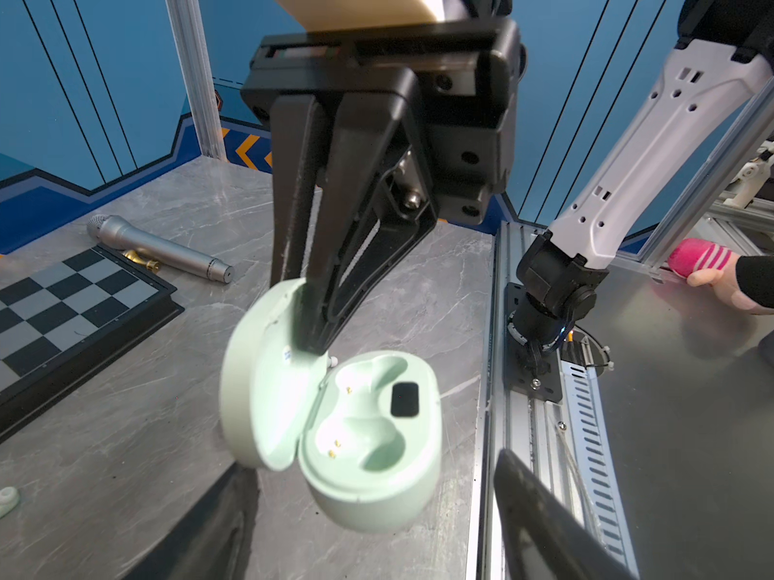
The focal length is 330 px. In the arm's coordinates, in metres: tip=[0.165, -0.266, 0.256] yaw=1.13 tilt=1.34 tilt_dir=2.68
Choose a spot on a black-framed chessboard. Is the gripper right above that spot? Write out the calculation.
Black-framed chessboard: pixel (12, 351)
Where the gripper would land: (373, 471)
Error right in the picture ≈ -0.351 m
Error up in the picture ≈ 0.178 m
Picture right, in the arm's axes = (cos(yaw), sin(yaw)) = (cos(1.13), sin(1.13)) = (0.427, 0.904)
Picture up, in the arm's axes = (-sin(yaw), cos(yaw)) = (-0.904, 0.427)
Move = error right · picture right + error up · picture up = -0.351 · (0.427, 0.904) + 0.178 · (-0.904, 0.427) = (-0.311, -0.241) m
Target = tip + move = (0.165, -0.266) + (-0.311, -0.241) = (-0.146, -0.507) m
Distance to move = √((-0.311)² + (-0.241)²) = 0.393 m
Lined up (within 0.02 m)? 0.393 ≥ 0.02, so no
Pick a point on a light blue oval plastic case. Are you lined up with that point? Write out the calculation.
Light blue oval plastic case: pixel (331, 401)
Where the gripper would land: (373, 471)
Error right in the picture ≈ -0.013 m
Error up in the picture ≈ 0.019 m
Picture right, in the arm's axes = (cos(yaw), sin(yaw)) = (cos(1.13), sin(1.13)) = (0.427, 0.904)
Picture up, in the arm's axes = (-sin(yaw), cos(yaw)) = (-0.904, 0.427)
Move = error right · picture right + error up · picture up = -0.013 · (0.427, 0.904) + 0.019 · (-0.904, 0.427) = (-0.023, -0.004) m
Target = tip + move = (0.165, -0.266) + (-0.023, -0.004) = (0.142, -0.270) m
Distance to move = √((-0.023)² + (-0.004)²) = 0.023 m
Lined up (within 0.02 m)? 0.023 ≥ 0.02, so no
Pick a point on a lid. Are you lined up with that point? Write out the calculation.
Lid: pixel (257, 426)
Where the gripper would land: (373, 471)
Error right in the picture ≈ -0.031 m
Error up in the picture ≈ 0.002 m
Picture right, in the arm's axes = (cos(yaw), sin(yaw)) = (cos(1.13), sin(1.13)) = (0.427, 0.904)
Picture up, in the arm's axes = (-sin(yaw), cos(yaw)) = (-0.904, 0.427)
Move = error right · picture right + error up · picture up = -0.031 · (0.427, 0.904) + 0.002 · (-0.904, 0.427) = (-0.015, -0.027) m
Target = tip + move = (0.165, -0.266) + (-0.015, -0.027) = (0.150, -0.293) m
Distance to move = √((-0.015)² + (-0.027)²) = 0.031 m
Lined up (within 0.02 m)? 0.031 ≥ 0.02, so no
